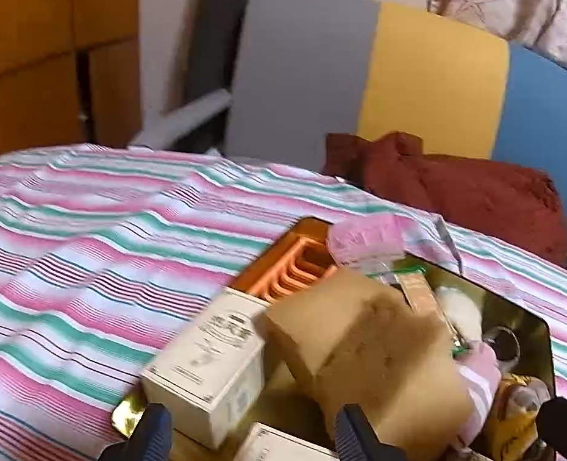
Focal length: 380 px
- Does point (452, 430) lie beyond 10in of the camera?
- no
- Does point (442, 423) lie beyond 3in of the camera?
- yes
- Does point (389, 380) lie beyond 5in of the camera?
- yes
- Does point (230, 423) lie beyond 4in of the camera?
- yes
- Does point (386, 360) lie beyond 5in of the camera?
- yes
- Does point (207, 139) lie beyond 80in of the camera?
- no
